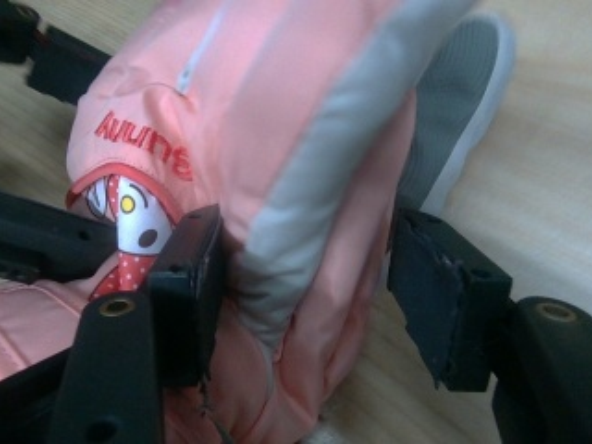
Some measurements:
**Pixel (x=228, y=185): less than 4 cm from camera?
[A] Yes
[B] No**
B

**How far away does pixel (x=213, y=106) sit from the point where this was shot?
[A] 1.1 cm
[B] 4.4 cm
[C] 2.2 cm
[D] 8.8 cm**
D

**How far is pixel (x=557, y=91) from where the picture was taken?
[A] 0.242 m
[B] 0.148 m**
B

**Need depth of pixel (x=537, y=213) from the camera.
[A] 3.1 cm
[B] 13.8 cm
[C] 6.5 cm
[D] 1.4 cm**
B

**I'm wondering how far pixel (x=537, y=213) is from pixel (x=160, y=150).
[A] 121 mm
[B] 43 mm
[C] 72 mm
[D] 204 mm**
A

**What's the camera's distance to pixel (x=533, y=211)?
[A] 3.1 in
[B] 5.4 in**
B

